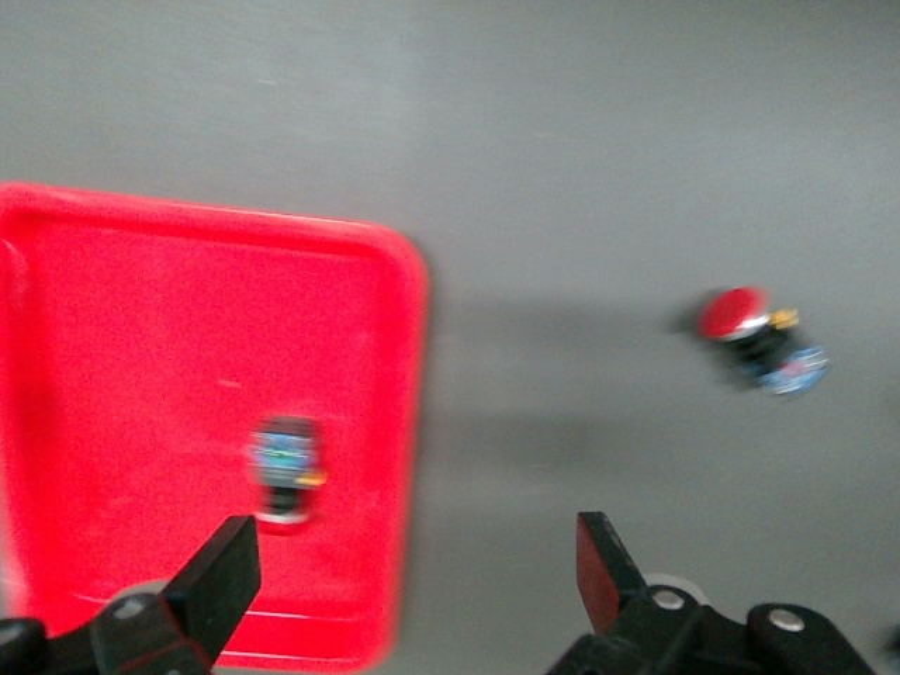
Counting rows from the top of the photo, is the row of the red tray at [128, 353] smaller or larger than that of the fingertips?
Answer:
Smaller.
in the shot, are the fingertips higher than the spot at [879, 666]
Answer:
Yes.
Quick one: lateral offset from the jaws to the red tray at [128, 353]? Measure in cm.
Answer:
Left by 20.6 cm.
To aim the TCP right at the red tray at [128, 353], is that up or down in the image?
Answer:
Up.
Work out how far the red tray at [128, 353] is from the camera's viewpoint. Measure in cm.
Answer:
35.9 cm.
